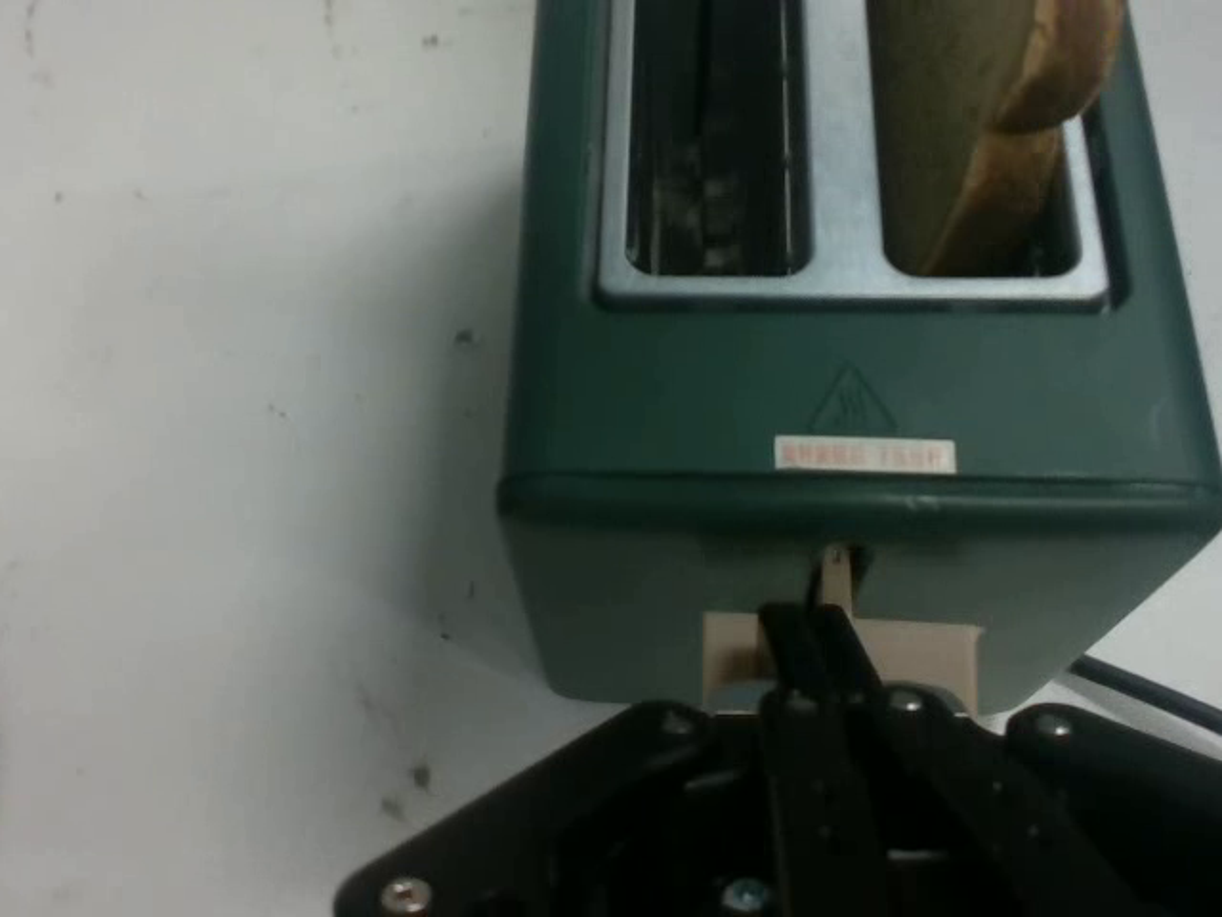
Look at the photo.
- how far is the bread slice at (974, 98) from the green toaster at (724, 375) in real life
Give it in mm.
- 78 millimetres
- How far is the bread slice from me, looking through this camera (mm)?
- 228 millimetres
